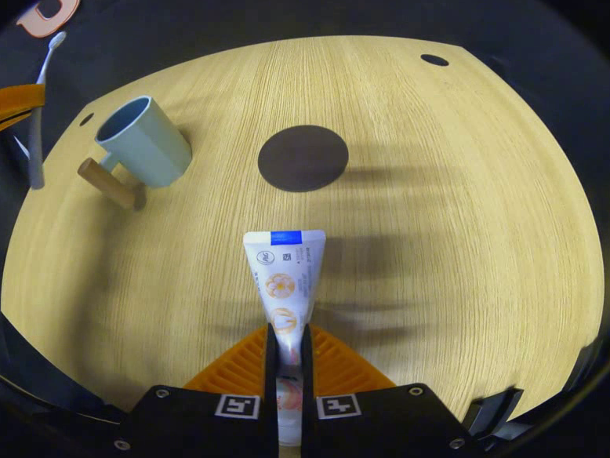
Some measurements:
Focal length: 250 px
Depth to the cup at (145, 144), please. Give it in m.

About 0.188m.

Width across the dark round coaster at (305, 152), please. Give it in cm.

Approximately 8.3cm.

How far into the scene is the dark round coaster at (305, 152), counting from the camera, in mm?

I'd estimate 222mm.

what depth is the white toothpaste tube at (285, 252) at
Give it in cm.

The camera is 12.1cm from the white toothpaste tube at (285, 252).

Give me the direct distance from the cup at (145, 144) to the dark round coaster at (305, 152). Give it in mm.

It's about 147mm.

